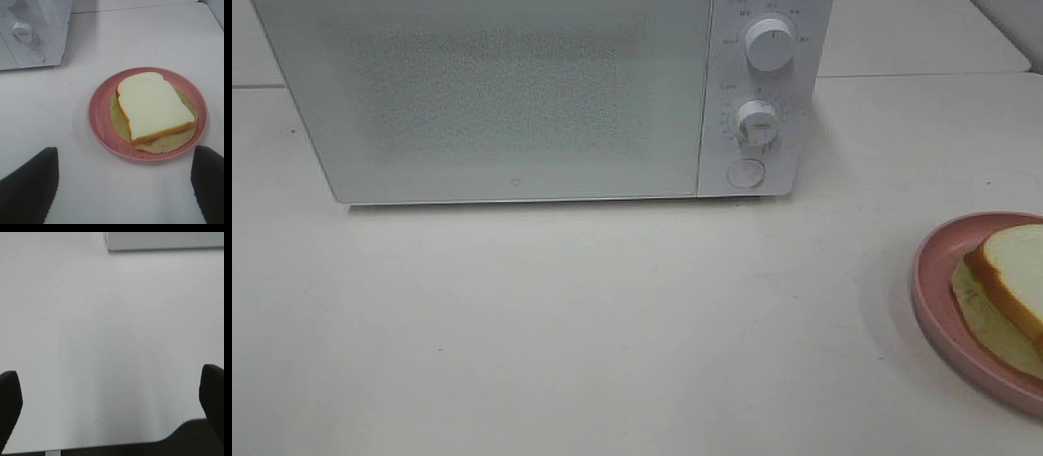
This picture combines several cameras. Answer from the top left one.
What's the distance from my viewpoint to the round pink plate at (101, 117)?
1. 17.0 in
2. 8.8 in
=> 1
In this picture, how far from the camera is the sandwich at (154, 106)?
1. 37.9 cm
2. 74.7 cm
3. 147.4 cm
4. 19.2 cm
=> 1
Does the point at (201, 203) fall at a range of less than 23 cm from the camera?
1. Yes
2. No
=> 1
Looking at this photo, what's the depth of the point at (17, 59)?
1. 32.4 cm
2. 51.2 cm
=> 2
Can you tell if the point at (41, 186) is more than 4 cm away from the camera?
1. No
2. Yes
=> 2
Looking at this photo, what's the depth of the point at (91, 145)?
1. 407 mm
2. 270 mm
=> 1
